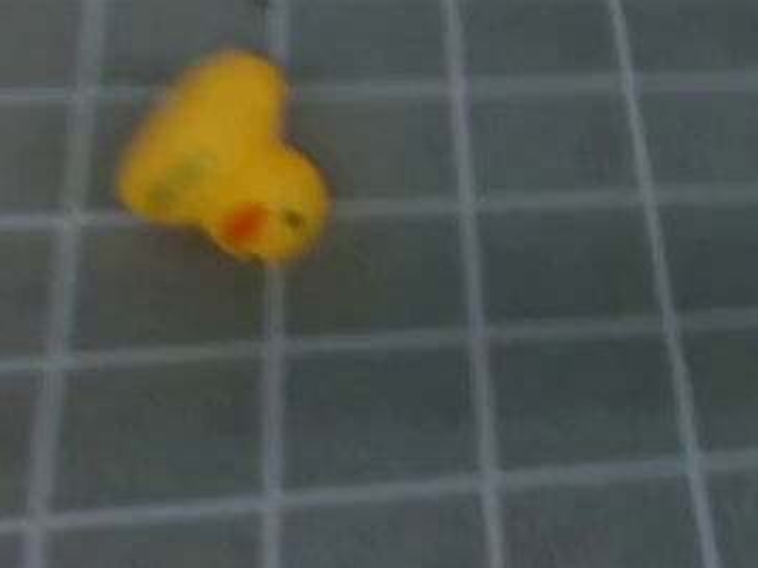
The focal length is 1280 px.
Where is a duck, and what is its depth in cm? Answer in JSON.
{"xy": [207, 162], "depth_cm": 29.9}
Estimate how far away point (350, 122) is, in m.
0.355
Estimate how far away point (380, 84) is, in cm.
36.3
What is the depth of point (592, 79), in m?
0.372
